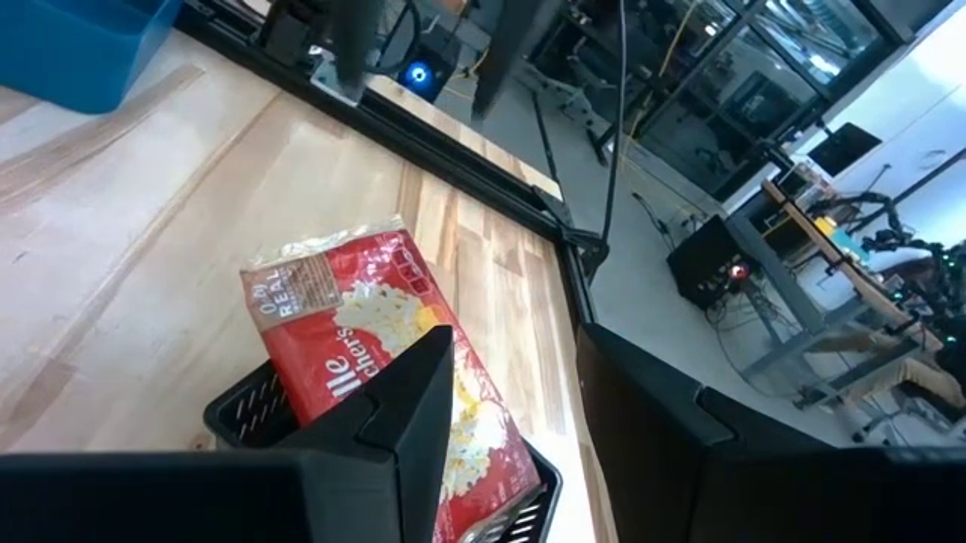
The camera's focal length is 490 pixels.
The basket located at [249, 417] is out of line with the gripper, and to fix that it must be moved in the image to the right.
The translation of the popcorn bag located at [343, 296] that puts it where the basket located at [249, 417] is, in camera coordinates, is 3 cm left, 5 cm down and 3 cm back.
